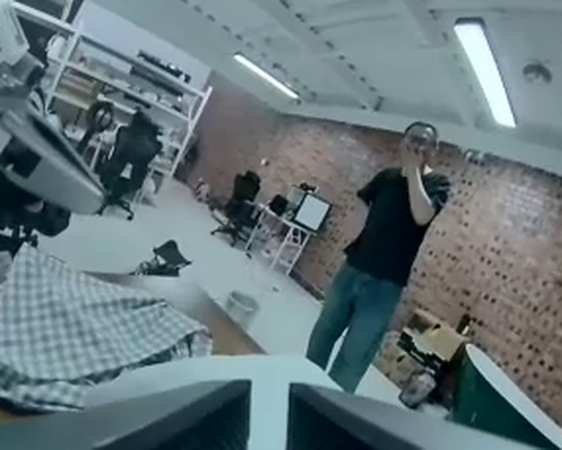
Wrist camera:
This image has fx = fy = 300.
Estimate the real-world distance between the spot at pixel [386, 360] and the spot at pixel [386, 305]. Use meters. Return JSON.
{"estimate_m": 1.70}
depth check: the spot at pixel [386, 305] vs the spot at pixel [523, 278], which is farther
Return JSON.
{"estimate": "spot at pixel [523, 278]"}
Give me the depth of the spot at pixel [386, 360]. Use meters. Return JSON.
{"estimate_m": 2.83}
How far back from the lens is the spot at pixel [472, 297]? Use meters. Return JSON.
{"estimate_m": 2.83}
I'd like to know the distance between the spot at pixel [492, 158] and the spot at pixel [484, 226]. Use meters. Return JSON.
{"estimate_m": 0.88}
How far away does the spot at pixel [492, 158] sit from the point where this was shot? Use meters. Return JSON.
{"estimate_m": 3.12}
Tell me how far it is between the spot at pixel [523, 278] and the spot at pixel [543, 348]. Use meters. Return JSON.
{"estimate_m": 0.73}
